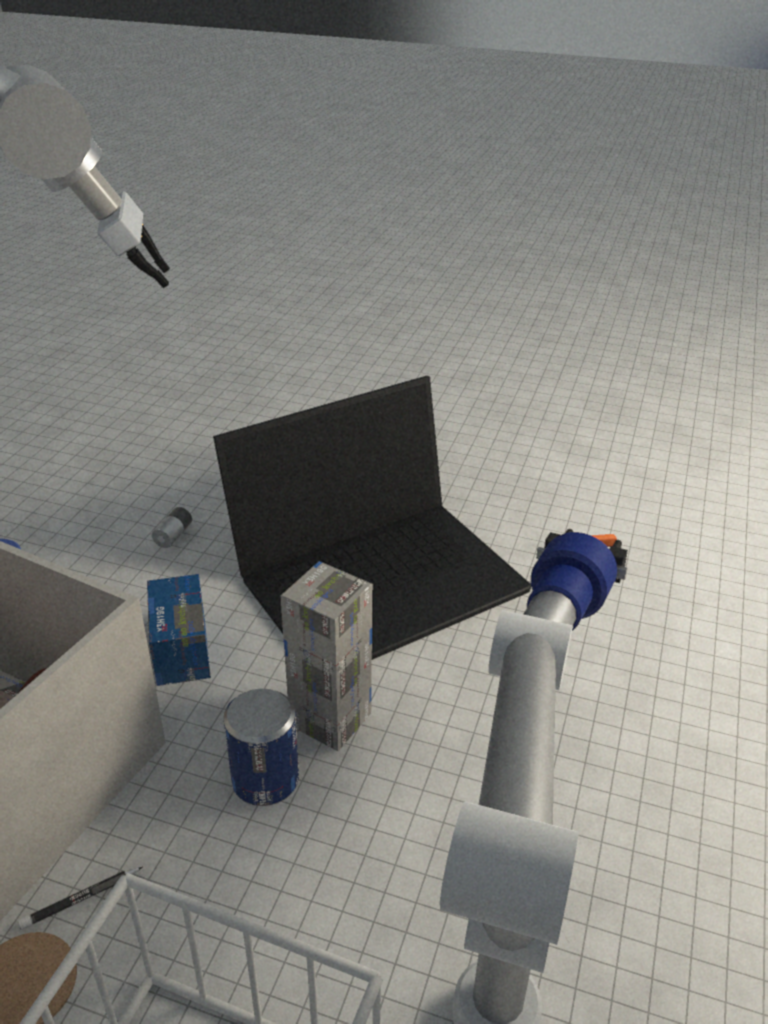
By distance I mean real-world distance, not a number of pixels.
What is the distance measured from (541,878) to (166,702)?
0.736 metres

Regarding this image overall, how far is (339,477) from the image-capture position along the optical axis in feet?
4.358

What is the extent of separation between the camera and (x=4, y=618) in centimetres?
108.4

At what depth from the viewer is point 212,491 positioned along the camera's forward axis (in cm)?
148.3

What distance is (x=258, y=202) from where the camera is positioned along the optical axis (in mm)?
2650

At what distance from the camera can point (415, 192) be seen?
9.003 feet

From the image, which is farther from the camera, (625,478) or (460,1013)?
(625,478)

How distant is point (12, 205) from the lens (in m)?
2.599

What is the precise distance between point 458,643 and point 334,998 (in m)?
0.479

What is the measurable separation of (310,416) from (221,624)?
1.000 ft

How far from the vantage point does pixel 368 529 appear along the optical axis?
1382 mm

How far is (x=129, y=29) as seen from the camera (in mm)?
4945

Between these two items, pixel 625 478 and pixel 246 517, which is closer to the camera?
pixel 246 517

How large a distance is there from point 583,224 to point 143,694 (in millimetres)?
1988

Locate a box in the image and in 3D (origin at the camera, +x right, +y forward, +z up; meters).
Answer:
(177, 630), at (-0.247, 1.116, -0.142)

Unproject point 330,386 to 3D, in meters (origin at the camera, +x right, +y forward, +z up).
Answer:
(-0.102, 1.771, 0.238)

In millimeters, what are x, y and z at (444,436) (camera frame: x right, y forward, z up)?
(106, 1628, 132)

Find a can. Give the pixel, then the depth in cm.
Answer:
[262,746], 94.3 cm

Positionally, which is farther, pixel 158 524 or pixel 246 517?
pixel 158 524
